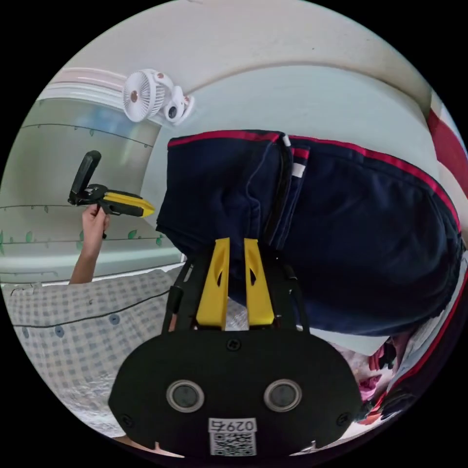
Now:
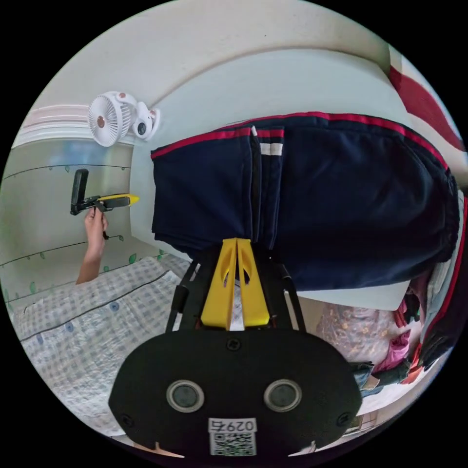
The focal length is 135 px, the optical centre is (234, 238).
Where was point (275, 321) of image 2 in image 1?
on the gripper
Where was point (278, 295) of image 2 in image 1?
on the gripper
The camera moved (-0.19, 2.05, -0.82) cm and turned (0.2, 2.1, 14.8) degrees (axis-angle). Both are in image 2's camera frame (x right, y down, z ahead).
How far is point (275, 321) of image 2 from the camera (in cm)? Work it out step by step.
Same point in image 1: it moves with the camera, so can't triangulate
Depth by eye ≈ 5.7 cm
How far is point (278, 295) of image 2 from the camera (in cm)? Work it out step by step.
Same point in image 1: it moves with the camera, so can't triangulate
Depth by eye ≈ 7.0 cm
